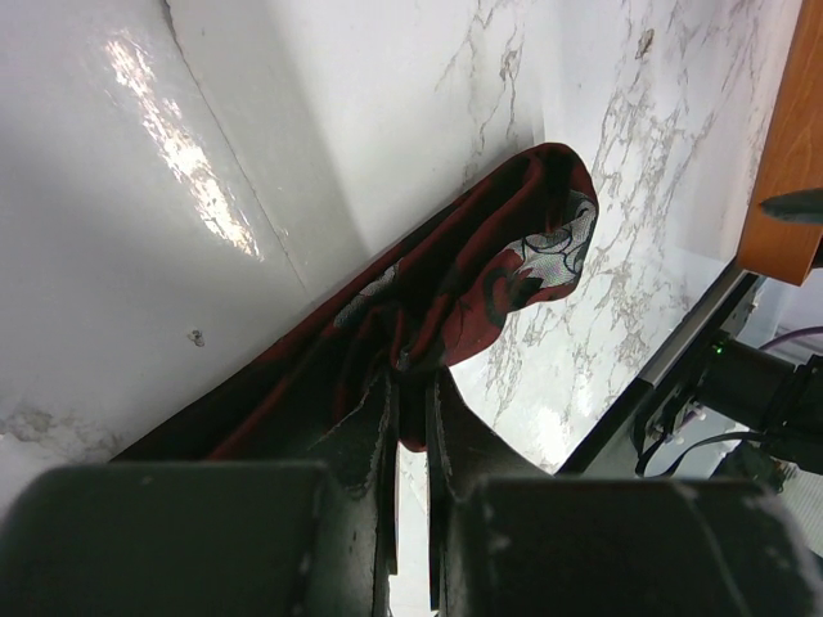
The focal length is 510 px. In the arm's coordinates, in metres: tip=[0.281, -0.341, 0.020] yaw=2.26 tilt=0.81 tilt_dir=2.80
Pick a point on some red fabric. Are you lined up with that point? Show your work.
Red fabric: pixel (504, 250)
Going straight down, the gripper lands at: (385, 355)
Gap right in the image ~ 0.021 m
Gap up in the image ~ 0.038 m
Image right, in the arm's axes = (cos(yaw), sin(yaw)) = (cos(2.26), sin(2.26)) = (-0.636, 0.772)
Image up, in the arm's axes = (-sin(yaw), cos(yaw)) = (-0.772, -0.636)
Move = gap right * image right + gap up * image up = 0.021 * (-0.636, 0.772) + 0.038 * (-0.772, -0.636) = (-0.043, -0.008) m
New position = tip + move = (0.281, -0.341) + (-0.043, -0.008) = (0.238, -0.349) m
Length of the move = sqrt((-0.043)**2 + (-0.008)**2) = 0.044 m
Lined up (within 0.02 m)? 0.044 >= 0.02, so no
